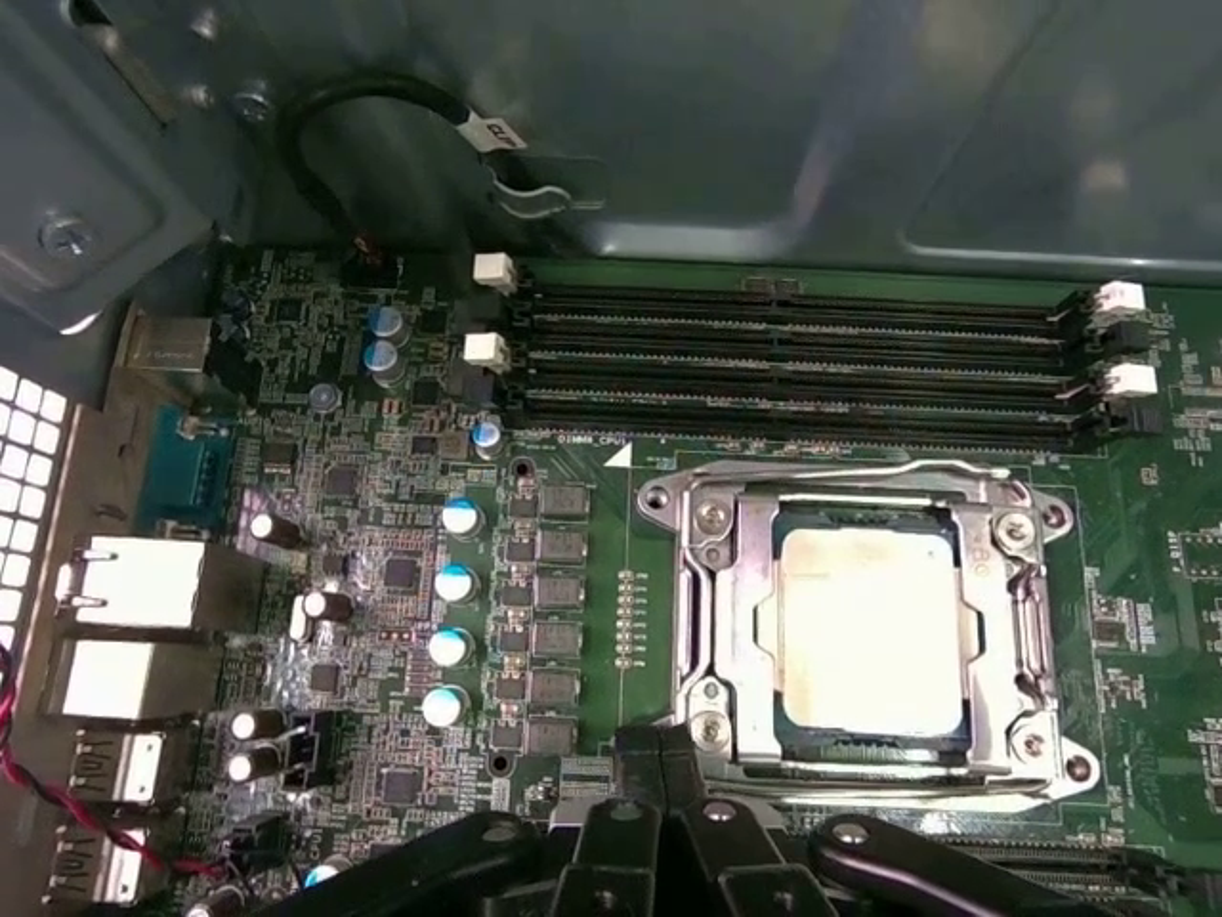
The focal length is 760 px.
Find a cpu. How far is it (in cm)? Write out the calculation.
Location: (871, 627)
Edge pixels: (858, 528), (858, 734)
Size in the image = 734 - 528 = 206 px
Actual size ≈ 4.4 cm
Depth = focal length × actual size / size in the image = 760 × 4.4 / 206 = 16.2 cm
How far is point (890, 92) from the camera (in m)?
0.140
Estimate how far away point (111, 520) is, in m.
0.155
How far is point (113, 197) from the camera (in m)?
0.123
